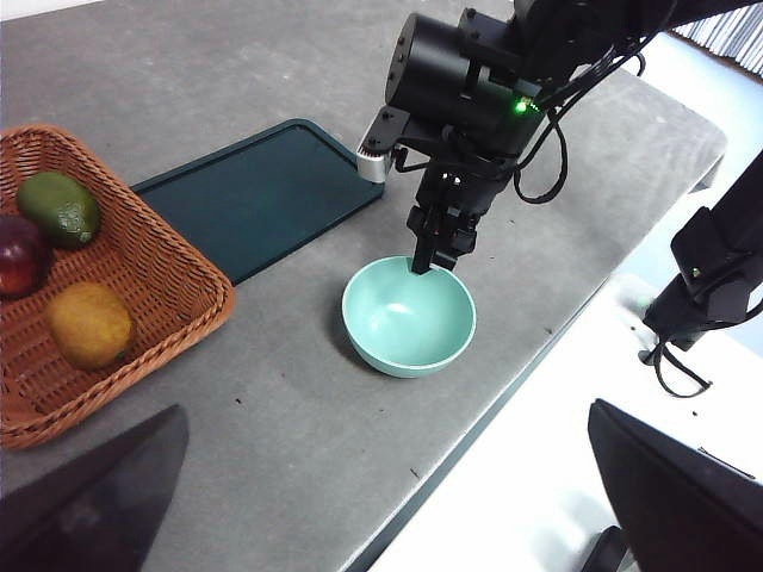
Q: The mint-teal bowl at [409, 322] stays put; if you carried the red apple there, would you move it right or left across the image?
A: Right
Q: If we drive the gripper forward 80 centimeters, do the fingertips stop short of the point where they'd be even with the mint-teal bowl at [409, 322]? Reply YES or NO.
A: NO
